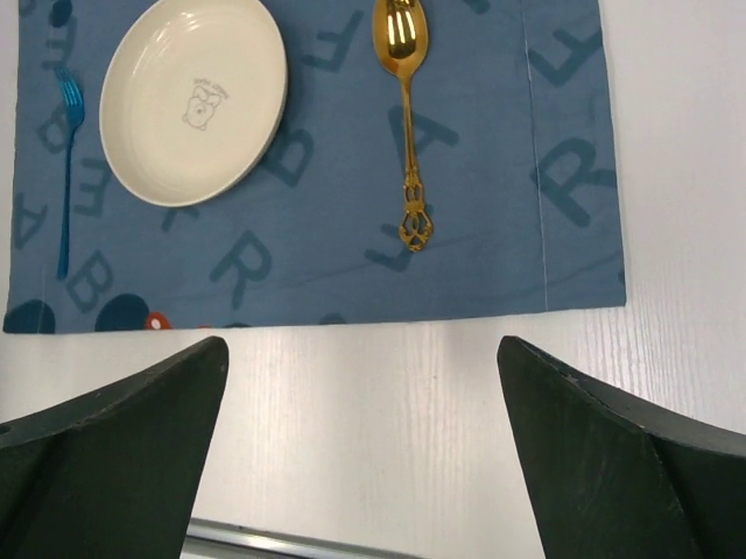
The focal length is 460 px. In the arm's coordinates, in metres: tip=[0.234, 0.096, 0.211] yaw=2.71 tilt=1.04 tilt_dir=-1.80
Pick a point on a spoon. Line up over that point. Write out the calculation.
Spoon: at (400, 23)
Going straight down, the gripper lands at: (452, 345)
Offset right in the picture: about -0.029 m
Offset up in the picture: about 0.240 m
Picture right, in the arm's axes = (cos(yaw), sin(yaw)) = (cos(2.71), sin(2.71)) = (-0.908, 0.418)
Picture up, in the arm's axes = (-sin(yaw), cos(yaw)) = (-0.418, -0.908)
Move = offset right * picture right + offset up * picture up = -0.029 * (-0.908, 0.418) + 0.240 * (-0.418, -0.908) = (-0.074, -0.230) m
Target = tip + move = (0.234, 0.096) + (-0.074, -0.230) = (0.160, -0.134) m
Distance to move = sqrt((-0.074)^2 + (-0.230)^2) = 0.242 m
Lined up already (within 0.02 m)? 0.242 >= 0.02, so no
